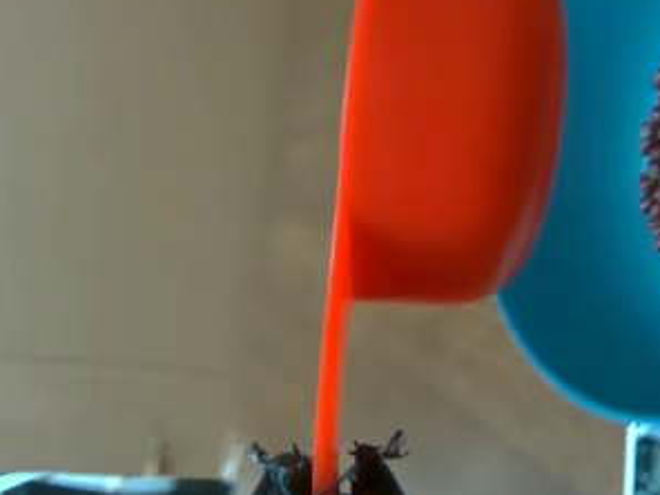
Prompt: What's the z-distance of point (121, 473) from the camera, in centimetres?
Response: The camera is separated from point (121, 473) by 99 centimetres.

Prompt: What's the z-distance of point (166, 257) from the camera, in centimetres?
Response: The camera is separated from point (166, 257) by 96 centimetres.

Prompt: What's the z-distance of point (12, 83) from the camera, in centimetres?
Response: The camera is separated from point (12, 83) by 84 centimetres.

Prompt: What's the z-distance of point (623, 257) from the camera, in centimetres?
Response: The camera is separated from point (623, 257) by 25 centimetres.

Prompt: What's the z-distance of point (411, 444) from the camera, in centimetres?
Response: The camera is separated from point (411, 444) by 50 centimetres.

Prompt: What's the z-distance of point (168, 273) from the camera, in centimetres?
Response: The camera is separated from point (168, 273) by 96 centimetres.

